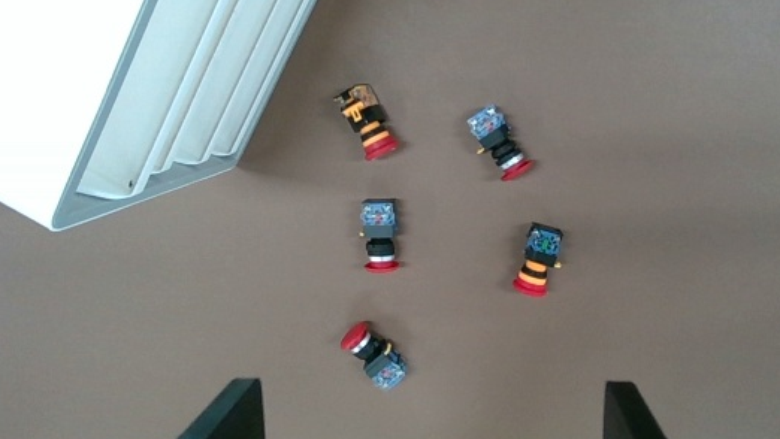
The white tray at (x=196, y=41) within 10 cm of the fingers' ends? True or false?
False
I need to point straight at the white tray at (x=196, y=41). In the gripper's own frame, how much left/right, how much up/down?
Left: 18.0 cm, up: 14.9 cm
